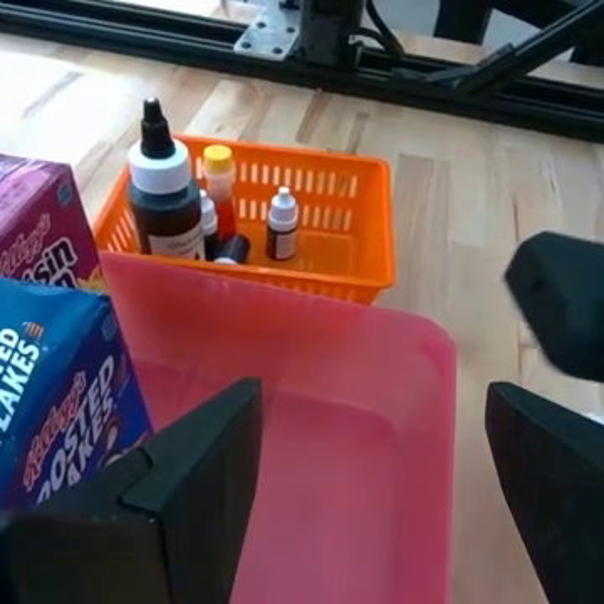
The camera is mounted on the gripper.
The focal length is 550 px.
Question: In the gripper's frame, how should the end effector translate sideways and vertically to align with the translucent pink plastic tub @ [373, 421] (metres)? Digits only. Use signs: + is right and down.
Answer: [0.013, 0.094]

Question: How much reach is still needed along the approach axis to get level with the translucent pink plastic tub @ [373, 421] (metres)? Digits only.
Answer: 0.143

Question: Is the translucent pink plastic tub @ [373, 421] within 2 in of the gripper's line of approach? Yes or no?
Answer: no

